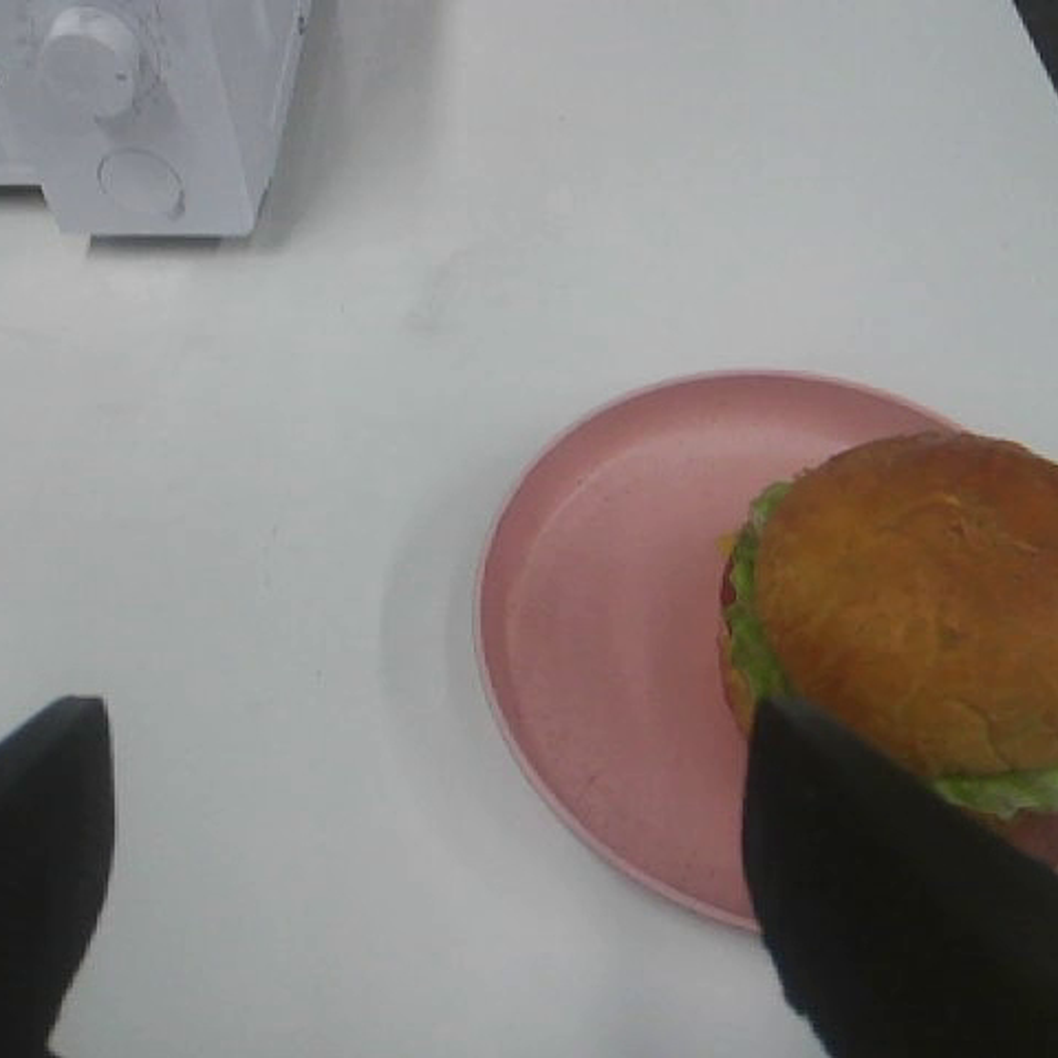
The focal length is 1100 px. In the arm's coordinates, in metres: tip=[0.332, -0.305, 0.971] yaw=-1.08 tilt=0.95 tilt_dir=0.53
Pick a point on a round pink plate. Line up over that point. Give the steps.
Round pink plate: at (609, 618)
Spot straight below the gripper: (459, 1046)
Gap right in the picture ≈ 0.056 m
Gap up in the picture ≈ 0.135 m
Picture right, in the arm's axes = (cos(yaw), sin(yaw)) = (cos(-1.08), sin(-1.08)) = (0.471, -0.882)
Picture up, in the arm's axes = (-sin(yaw), cos(yaw)) = (0.882, 0.471)
Move = gap right × picture right + gap up × picture up = 0.056 × (0.471, -0.882) + 0.135 × (0.882, 0.471) = (0.145, 0.014) m
New position = tip + move = (0.332, -0.305) + (0.145, 0.014) = (0.477, -0.291) m
Distance to move = √(0.145² + 0.014²) = 0.146 m
Lined up to begin with (within 0.02 m)? 0.146 ≥ 0.02, so no
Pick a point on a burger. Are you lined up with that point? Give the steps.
Burger: at (942, 607)
Spot straight below the gripper: (459, 1046)
Gap right in the picture ≈ 0.127 m
Gap up in the picture ≈ 0.090 m
Picture right, in the arm's axes = (cos(yaw), sin(yaw)) = (cos(-1.08), sin(-1.08)) = (0.471, -0.882)
Picture up, in the arm's axes = (-sin(yaw), cos(yaw)) = (0.882, 0.471)
Move = gap right × picture right + gap up × picture up = 0.127 × (0.471, -0.882) + 0.090 × (0.882, 0.471) = (0.139, -0.070) m
New position = tip + move = (0.332, -0.305) + (0.139, -0.070) = (0.471, -0.375) m
Distance to move = √(0.139² + (-0.070)²) = 0.156 m
Lined up (within 0.02 m)? 0.156 ≥ 0.02, so no
